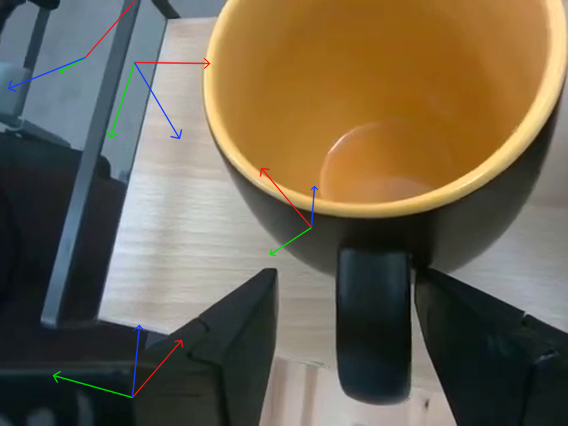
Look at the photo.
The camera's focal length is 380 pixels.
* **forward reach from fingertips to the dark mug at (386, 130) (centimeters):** 6.3
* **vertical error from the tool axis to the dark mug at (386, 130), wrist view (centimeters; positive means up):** +3.2
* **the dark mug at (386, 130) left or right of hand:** right
